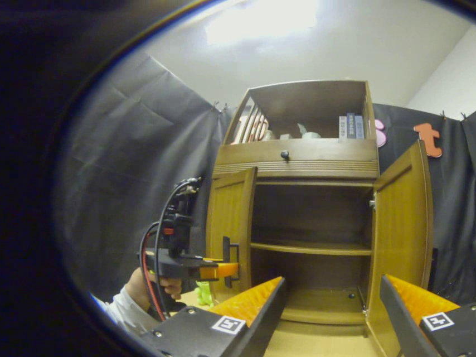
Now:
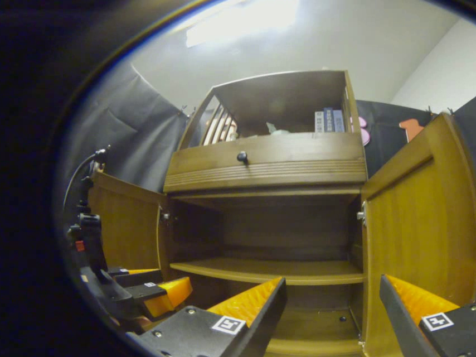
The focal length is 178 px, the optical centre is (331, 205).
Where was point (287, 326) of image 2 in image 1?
[303, 298]
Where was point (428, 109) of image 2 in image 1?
[442, 114]
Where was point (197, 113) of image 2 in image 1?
[236, 112]
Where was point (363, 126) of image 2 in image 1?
[380, 129]
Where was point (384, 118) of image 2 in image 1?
[400, 122]
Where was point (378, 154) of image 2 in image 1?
[392, 153]
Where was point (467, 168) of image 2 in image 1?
[424, 172]
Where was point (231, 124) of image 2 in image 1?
[264, 121]
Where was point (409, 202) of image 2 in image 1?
[400, 192]
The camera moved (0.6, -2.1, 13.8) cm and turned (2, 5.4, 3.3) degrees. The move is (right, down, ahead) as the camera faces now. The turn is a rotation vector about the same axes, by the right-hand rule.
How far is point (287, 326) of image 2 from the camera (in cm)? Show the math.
In image 1: (303, 298)
Lens distortion: too large to triangulate
Depth ~ 53.1 cm
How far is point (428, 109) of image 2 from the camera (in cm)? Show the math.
In image 1: (442, 114)
Lens distortion: too large to triangulate
Depth ~ 101.3 cm
